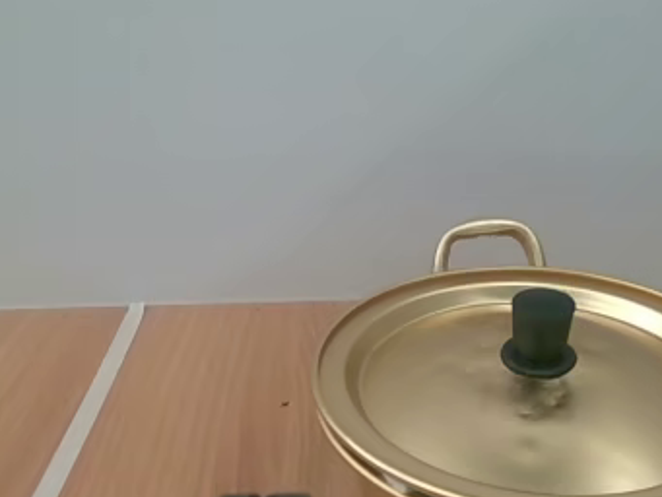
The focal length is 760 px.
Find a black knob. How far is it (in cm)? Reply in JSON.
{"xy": [538, 350], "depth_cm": 27.9}
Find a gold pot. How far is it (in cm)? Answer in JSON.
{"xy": [550, 428], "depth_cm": 25.9}
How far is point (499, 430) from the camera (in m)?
0.259
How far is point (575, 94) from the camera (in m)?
0.428
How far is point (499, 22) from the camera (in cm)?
40.8
